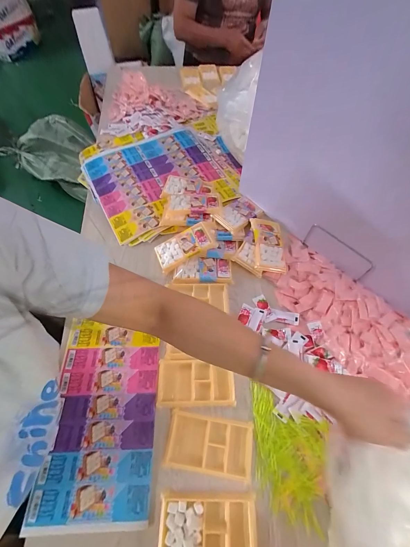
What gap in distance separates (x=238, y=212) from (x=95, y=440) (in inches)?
21.33

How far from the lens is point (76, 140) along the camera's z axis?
1720 millimetres

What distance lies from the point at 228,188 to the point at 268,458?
603mm

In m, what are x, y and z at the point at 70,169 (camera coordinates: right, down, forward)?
(-0.937, -0.724, 1.688)

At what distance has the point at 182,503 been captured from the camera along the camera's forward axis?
348 mm

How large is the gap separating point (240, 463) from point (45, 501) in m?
0.29

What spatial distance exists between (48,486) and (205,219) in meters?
0.56

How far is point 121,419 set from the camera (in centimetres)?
40.3

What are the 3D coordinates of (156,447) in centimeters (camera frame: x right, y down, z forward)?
(-7.7, 27.8, 38.6)

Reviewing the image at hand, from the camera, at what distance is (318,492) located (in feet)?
1.19

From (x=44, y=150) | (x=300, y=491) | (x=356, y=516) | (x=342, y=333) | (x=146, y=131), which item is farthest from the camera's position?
(x=44, y=150)

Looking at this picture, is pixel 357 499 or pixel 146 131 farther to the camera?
pixel 146 131

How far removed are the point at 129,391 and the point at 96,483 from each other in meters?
0.13

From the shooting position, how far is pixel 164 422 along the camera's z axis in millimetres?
405

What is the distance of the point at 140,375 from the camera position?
43.9 cm

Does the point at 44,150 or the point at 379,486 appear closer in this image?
the point at 379,486

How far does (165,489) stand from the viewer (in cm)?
36.3

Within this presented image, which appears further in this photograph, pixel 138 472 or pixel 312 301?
pixel 312 301

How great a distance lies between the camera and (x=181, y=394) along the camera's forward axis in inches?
16.63

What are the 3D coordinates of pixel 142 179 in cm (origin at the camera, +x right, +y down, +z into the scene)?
(-17.7, -26.6, 68.5)

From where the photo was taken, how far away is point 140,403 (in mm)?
416

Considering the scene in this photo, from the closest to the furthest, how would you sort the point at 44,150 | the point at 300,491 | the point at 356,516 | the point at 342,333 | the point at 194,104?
the point at 356,516, the point at 300,491, the point at 342,333, the point at 194,104, the point at 44,150

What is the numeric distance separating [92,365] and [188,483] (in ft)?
0.82
